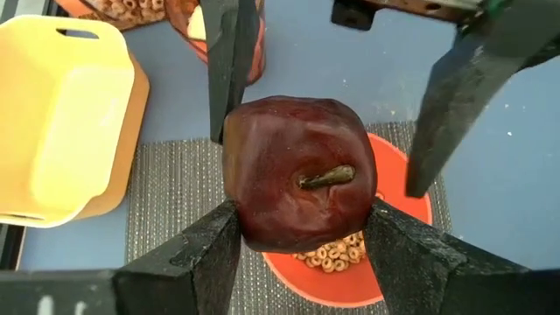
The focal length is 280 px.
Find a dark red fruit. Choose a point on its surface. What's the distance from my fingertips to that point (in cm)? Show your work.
Where the fingertips would meet: pixel (308, 210), depth ≈ 11.0 cm
Dark red fruit: pixel (297, 176), depth ≈ 8.9 cm
Forward = object depth − fingertip depth = 8.9 − 11.0 = -2.1 cm
Right of the fingertips ≈ -0.5 cm
Down from the fingertips ≈ -1.4 cm
Straight-line distance = √(forward² + right² + down²) = √((-2.1)² + (-0.5)² + (-1.4)²) = 2.6 cm
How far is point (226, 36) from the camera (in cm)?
10.4
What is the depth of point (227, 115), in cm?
10.2
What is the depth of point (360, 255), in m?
0.274
